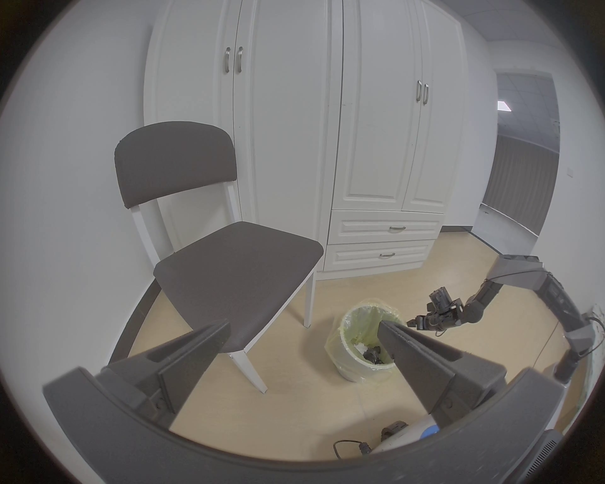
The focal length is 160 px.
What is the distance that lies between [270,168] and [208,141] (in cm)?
25.0

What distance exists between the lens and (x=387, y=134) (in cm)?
57.4

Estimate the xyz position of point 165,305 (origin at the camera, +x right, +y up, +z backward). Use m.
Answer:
(-0.763, -0.352, -0.710)

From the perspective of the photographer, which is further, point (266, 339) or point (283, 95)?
point (266, 339)

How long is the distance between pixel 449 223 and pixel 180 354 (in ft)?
8.132

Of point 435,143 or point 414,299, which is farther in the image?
point 414,299

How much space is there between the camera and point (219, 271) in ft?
1.181

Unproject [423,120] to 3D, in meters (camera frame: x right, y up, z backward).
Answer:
(0.569, 0.574, -0.540)

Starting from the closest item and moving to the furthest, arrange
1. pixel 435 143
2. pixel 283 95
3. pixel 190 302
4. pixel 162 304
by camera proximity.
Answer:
1. pixel 190 302
2. pixel 283 95
3. pixel 435 143
4. pixel 162 304

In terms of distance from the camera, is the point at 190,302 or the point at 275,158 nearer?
the point at 190,302

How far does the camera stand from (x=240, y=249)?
445mm

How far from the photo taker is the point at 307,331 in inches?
26.48

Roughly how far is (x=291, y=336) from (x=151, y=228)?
0.988 metres

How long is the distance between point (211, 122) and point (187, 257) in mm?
490

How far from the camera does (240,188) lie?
62.2 cm

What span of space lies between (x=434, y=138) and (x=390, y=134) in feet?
0.944

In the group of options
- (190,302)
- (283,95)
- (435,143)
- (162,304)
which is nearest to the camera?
(190,302)

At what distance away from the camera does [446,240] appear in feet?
4.842

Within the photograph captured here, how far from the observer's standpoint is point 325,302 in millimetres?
827

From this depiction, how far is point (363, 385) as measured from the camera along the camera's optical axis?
18.30 inches

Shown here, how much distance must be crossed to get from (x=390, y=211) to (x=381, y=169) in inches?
8.98

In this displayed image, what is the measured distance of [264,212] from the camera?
69.5 cm

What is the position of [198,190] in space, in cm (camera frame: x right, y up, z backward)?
(-42.6, 21.3, -59.1)
